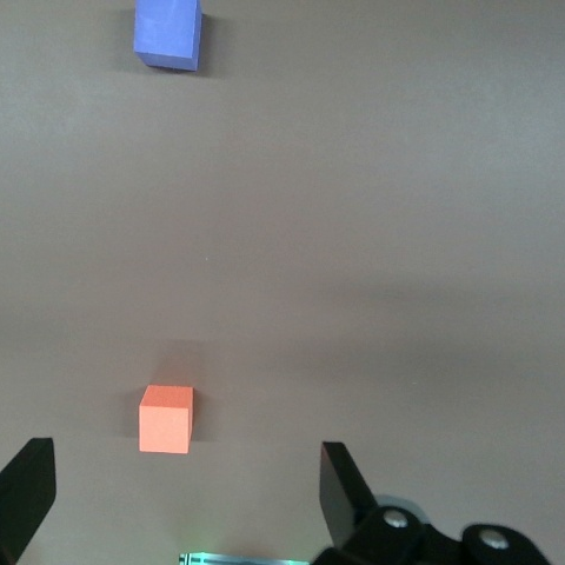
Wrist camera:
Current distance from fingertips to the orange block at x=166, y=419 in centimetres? 41.6 cm.
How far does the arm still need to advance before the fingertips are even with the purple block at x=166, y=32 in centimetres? 31.7 cm.
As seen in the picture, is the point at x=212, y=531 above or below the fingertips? Below.
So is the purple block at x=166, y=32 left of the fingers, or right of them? Left.
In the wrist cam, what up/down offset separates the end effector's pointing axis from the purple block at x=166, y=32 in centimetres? 27.4 cm up.
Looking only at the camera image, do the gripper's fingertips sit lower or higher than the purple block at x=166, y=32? Lower.
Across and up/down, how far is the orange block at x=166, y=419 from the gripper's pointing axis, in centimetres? 5.4 cm left, 15.2 cm down.
